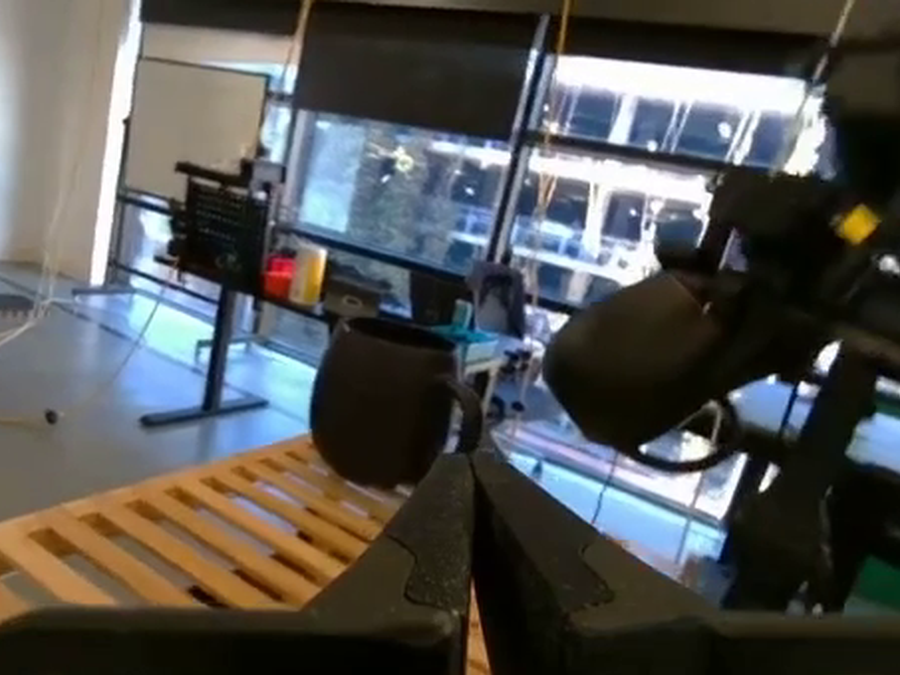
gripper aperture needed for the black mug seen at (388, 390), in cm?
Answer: 11.9 centimeters
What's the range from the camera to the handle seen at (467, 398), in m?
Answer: 0.424 meters
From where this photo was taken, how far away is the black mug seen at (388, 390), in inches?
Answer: 17.1 inches
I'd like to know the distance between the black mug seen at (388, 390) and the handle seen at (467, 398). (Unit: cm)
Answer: 5.4 centimeters
